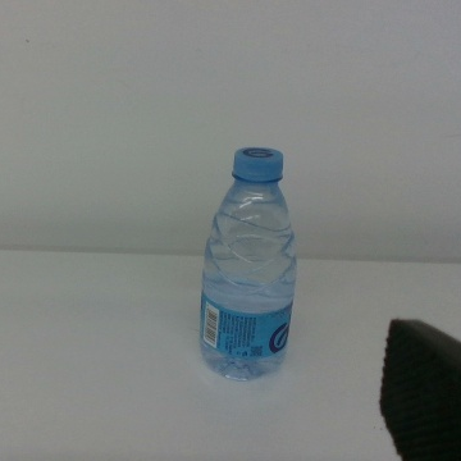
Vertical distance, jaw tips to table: 20.5 centimetres.
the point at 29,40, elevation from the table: 20.8 centimetres.
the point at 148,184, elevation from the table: 5.9 centimetres.
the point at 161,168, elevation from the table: 7.8 centimetres.
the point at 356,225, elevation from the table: 1.6 centimetres.
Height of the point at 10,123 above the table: 12.3 centimetres.
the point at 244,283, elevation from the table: 9.7 centimetres.
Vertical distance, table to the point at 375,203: 4.3 centimetres.
